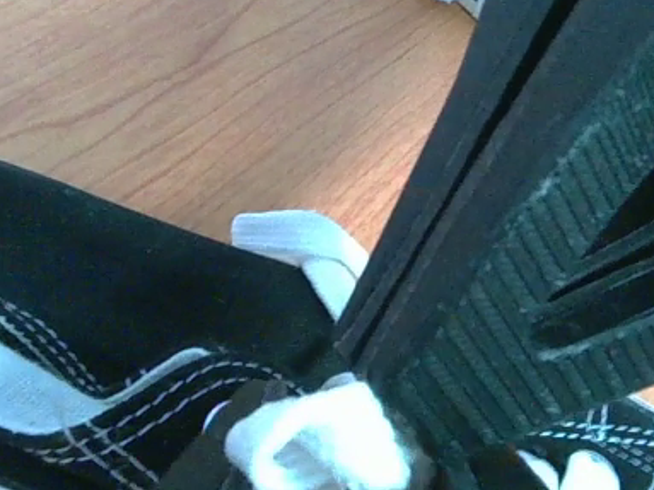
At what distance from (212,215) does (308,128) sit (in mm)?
49

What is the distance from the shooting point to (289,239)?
0.515ft

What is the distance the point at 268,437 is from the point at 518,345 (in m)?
0.026

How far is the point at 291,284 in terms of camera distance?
15.4 cm

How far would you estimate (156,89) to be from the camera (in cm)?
20.8

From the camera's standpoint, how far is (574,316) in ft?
0.231

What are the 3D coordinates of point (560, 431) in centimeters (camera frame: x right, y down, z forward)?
(5.3, 4.2, 15.3)

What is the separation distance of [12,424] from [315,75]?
0.162 m

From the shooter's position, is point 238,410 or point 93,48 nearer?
point 238,410

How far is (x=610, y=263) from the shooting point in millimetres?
78

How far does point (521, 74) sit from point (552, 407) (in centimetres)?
3.5

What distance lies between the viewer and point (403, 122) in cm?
23.6

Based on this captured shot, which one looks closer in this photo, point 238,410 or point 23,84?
point 238,410

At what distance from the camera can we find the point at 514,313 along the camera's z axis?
62 mm

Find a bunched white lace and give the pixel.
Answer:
(318, 444)

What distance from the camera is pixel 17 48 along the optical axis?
0.199 meters

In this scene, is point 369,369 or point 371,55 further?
point 371,55

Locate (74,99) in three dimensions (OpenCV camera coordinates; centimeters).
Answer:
(-7.5, -4.3, 19.6)
